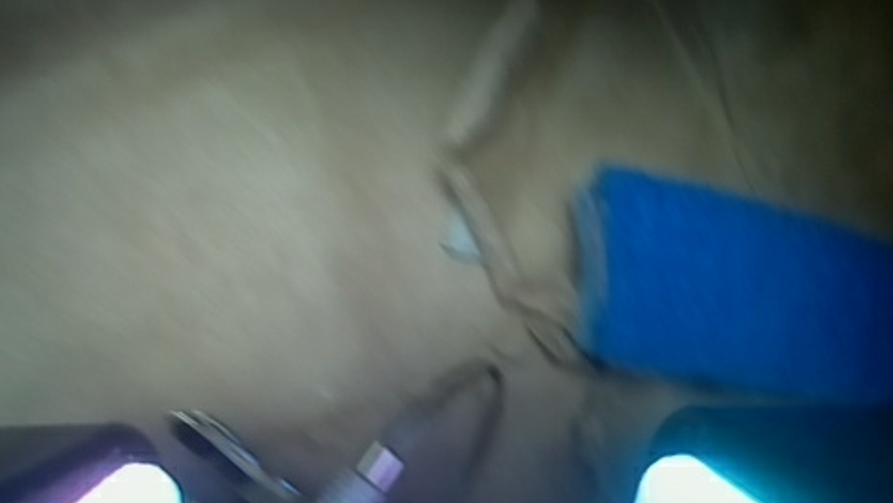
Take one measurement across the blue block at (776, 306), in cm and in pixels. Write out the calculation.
True size ≈ 2.6 cm
Opposite edges: (760, 390), (794, 215)
Apparent size = √((794 − 760)² + (390 − 215)²) = 178 px
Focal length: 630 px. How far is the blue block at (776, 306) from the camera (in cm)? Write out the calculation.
Depth = focal length × true size ÷ apparent size = 630 × 2.6 ÷ 178 = 9.2 cm
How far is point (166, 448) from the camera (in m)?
0.097
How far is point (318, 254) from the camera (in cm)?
10.6
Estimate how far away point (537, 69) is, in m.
0.113
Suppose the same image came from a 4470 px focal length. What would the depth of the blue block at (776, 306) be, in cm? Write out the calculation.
Depth = focal length × true size ÷ apparent size = 4470 × 2.6 ÷ 178 = 65.3 cm
